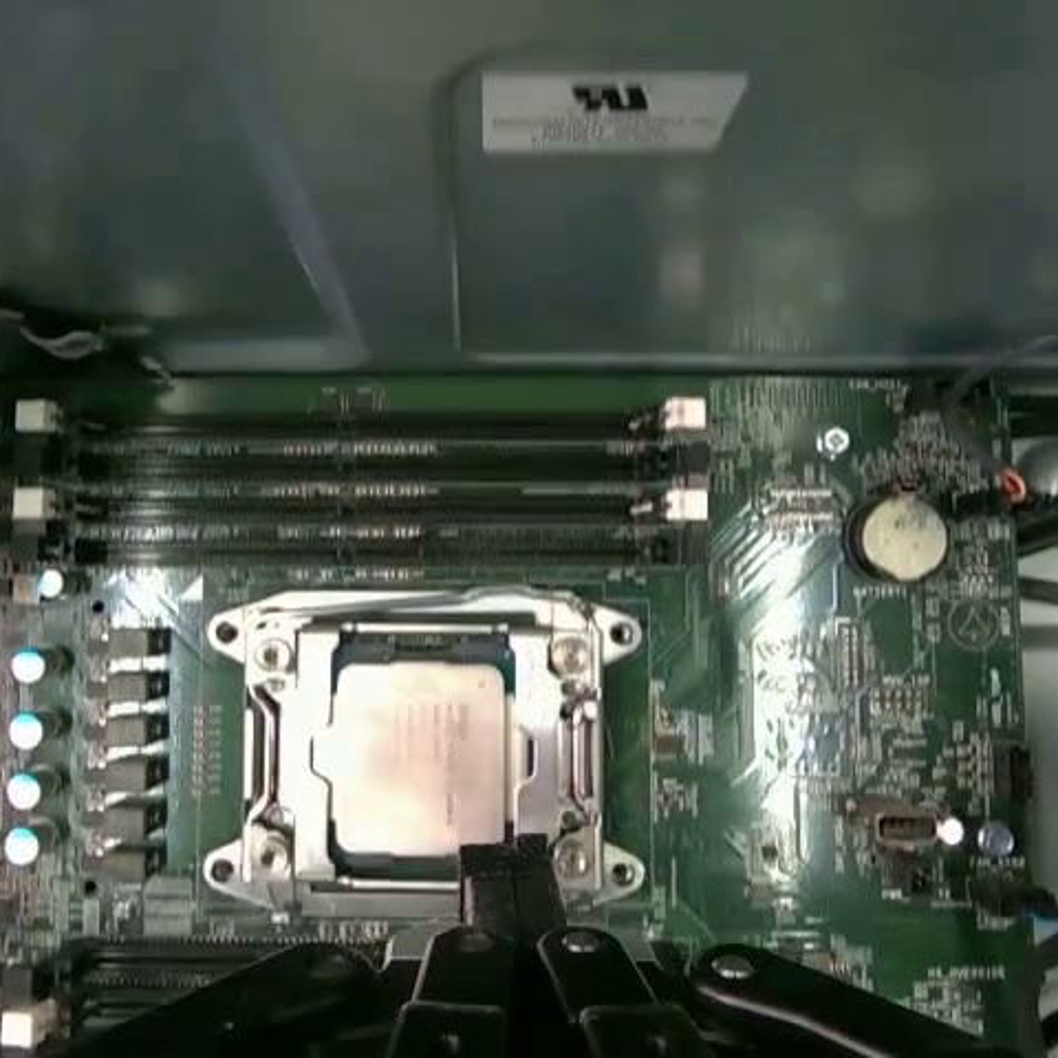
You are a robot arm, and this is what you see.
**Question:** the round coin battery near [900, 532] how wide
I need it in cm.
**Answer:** The round coin battery near [900, 532]: about 2.4 cm.

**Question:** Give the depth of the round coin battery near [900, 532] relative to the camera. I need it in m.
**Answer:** Estimated at 0.204 m.

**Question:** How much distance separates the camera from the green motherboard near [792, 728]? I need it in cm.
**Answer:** It's 20.7 cm away.

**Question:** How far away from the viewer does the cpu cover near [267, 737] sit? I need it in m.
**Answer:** That's 0.203 m.

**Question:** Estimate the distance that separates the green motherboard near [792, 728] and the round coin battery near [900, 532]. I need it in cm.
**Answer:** Just about 5.3 cm.

